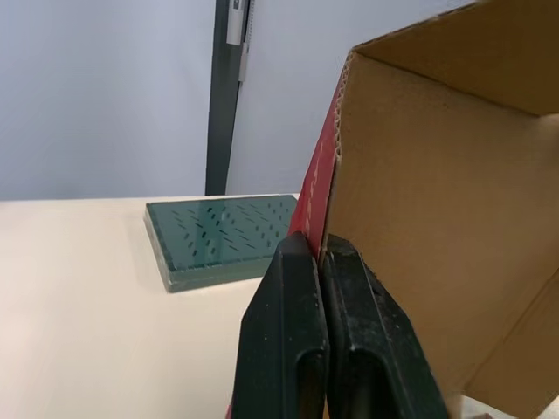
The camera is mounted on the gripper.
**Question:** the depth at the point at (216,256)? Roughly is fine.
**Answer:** 39 cm, roughly.

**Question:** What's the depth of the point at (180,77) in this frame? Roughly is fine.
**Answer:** Roughly 65 cm from the viewpoint.

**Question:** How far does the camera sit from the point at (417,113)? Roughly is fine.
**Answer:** Depth: 17 cm.

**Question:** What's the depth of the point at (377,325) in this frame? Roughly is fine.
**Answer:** Around 6 cm.

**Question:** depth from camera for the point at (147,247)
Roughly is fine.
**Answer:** I'd estimate 42 cm.

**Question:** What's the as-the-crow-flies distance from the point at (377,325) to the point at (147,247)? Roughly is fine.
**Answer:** Around 41 cm.

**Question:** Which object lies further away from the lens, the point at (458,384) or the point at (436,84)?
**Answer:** The point at (458,384) is more distant.

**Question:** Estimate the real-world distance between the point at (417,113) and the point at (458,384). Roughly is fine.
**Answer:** I'd say 24 cm.

